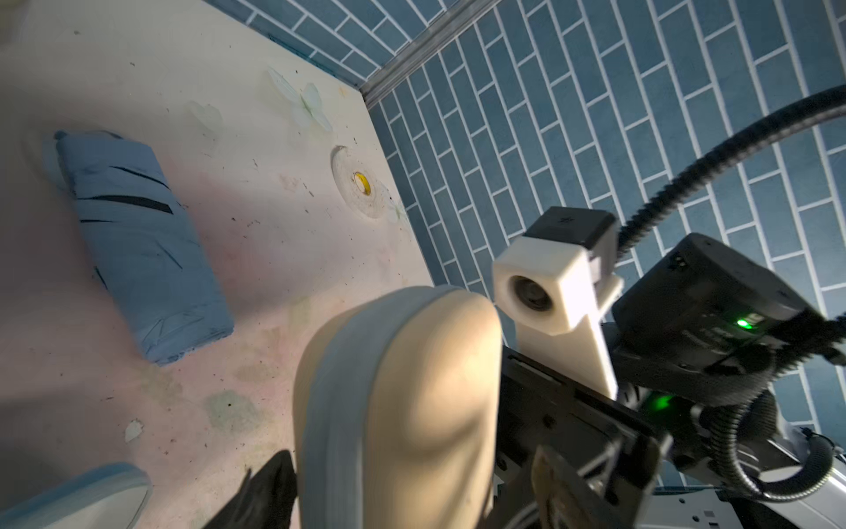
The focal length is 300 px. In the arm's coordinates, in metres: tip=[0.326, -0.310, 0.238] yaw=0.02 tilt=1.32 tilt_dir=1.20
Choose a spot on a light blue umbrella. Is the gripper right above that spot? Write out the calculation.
Light blue umbrella: at (141, 247)
Going straight down, the gripper lands at: (141, 488)
Error right in the picture ≈ -0.070 m
Error up in the picture ≈ 0.126 m
Picture right, in the arm's axes = (cos(yaw), sin(yaw)) = (cos(0.02), sin(0.02)) = (1.000, 0.020)
Picture up, in the arm's axes = (-sin(yaw), cos(yaw)) = (-0.020, 1.000)
Move = error right × picture right + error up × picture up = -0.070 × (1.000, 0.020) + 0.126 × (-0.020, 1.000) = (-0.073, 0.125) m
Target = tip + move = (0.326, -0.310) + (-0.073, 0.125) = (0.253, -0.185) m
Length of the move = √((-0.073)² + 0.125²) = 0.145 m
Lined up (within 0.02 m)? 0.145 ≥ 0.02, so no
